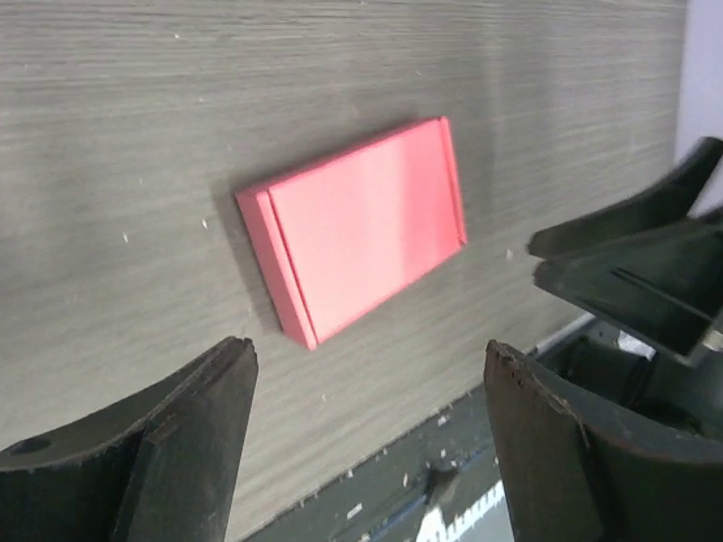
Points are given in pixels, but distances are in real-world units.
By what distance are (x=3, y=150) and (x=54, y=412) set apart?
0.101 metres

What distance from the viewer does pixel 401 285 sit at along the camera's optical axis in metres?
0.287

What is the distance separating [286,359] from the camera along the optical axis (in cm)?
27.5

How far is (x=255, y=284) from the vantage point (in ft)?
0.836

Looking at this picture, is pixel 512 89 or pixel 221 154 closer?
pixel 221 154

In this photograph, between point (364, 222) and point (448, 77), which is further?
point (448, 77)

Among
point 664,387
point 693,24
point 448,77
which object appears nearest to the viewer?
point 448,77

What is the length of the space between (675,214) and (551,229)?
6.9 cm

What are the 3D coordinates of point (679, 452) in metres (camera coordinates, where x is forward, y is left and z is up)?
(0.062, -0.040, -0.023)

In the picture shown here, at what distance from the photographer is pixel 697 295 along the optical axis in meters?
0.227

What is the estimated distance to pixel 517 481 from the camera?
10.8 cm

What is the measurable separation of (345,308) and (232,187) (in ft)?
0.264

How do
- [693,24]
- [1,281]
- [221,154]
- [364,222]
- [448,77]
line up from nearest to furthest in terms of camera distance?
1. [1,281]
2. [221,154]
3. [364,222]
4. [448,77]
5. [693,24]

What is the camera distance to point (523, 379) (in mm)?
105

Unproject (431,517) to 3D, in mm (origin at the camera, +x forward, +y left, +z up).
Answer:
(386, -54, -190)

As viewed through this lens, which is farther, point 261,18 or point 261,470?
point 261,470

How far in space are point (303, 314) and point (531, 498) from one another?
16.3 cm

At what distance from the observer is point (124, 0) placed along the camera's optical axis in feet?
0.647

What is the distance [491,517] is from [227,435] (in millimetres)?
406

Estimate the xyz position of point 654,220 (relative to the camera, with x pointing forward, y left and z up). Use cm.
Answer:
(29.0, -17.0, 3.0)

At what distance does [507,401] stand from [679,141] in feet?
2.002

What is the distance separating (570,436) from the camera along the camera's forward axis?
78 mm

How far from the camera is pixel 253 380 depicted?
144 mm
